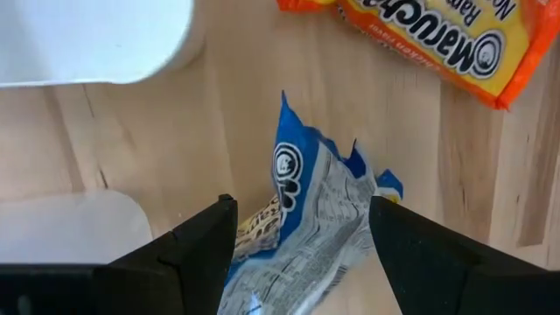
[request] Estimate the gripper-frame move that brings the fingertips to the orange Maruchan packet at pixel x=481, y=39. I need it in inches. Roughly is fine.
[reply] Right 3 inches; up 3 inches; forward 2 inches
